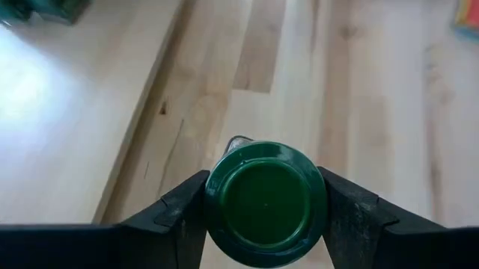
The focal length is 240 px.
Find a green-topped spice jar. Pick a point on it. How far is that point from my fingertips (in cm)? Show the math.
Where the fingertips would meet: at (263, 179), depth ~ 11.0 cm
Green-topped spice jar: at (265, 192), depth ~ 8.1 cm
Ahead = object depth - fingertip depth = 8.1 - 11.0 = -2.9 cm
Right of the fingertips ~ -0.2 cm
Down from the fingertips ~ 0.0 cm
Total distance = sqrt(ahead**2 + right**2 + down**2) = sqrt((-2.9)**2 + (-0.2)**2 + 0.0**2) = 2.9 cm
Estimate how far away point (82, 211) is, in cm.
19.1
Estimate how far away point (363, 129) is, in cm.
25.5
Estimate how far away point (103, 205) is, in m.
0.20
